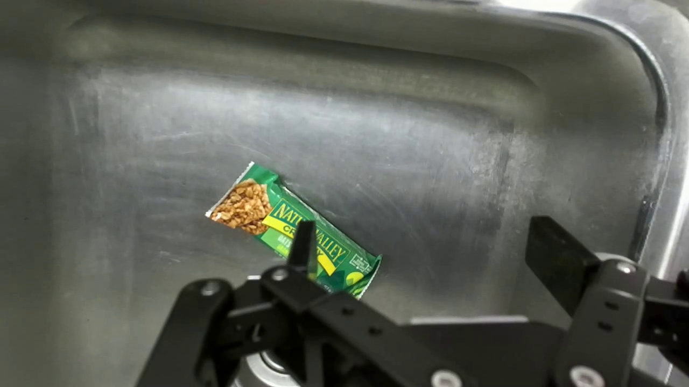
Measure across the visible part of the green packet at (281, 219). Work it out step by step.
True size: about 12.9 cm
Opposite edges: (230, 188), (374, 276)
Size in pixels = sqrt((374 - 230)^2 + (276 - 188)^2) = 169 px
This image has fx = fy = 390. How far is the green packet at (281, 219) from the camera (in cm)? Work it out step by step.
Depth = focal length * true size / size in pixels = 390 * 12.9 / 169 = 29.8 cm
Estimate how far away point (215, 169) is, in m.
0.31
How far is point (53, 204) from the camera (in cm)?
28.7
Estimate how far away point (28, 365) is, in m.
0.29
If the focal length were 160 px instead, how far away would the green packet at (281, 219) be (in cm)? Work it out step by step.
Depth = focal length * true size / size in pixels = 160 * 12.9 / 169 = 12.2 cm
